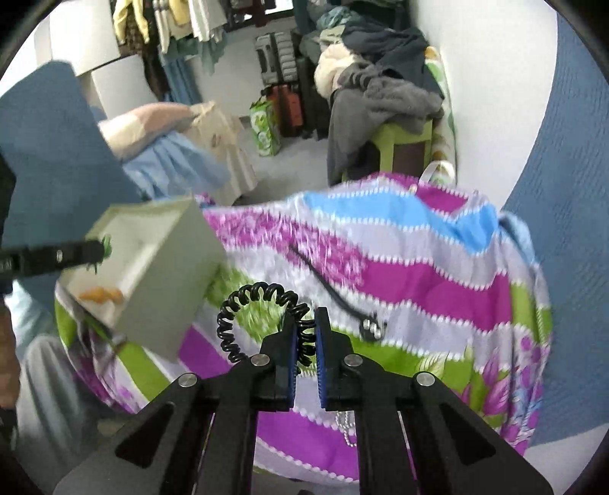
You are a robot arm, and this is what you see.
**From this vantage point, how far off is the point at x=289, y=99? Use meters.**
1.355

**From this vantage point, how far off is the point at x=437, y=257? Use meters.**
0.268

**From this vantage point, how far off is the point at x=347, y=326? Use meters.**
0.245

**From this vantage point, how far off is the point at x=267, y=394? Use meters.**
0.064

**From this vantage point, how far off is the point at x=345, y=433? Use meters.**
0.168

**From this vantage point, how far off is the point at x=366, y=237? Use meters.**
0.316

